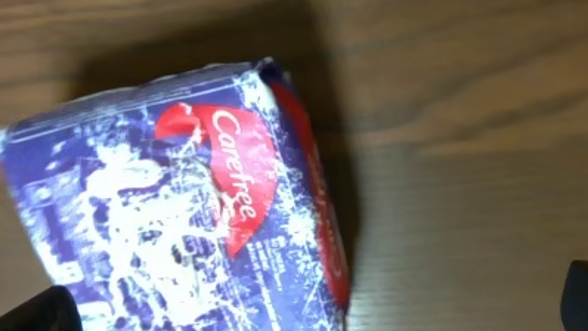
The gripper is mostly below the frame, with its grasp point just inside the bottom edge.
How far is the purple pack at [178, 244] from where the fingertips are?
The fingertips are 0.099 m from the purple pack at [178, 244].

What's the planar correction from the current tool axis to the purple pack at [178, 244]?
Aligning the claw with the purple pack at [178, 244] in the gripper's frame takes 0.049 m left and 0.040 m down.

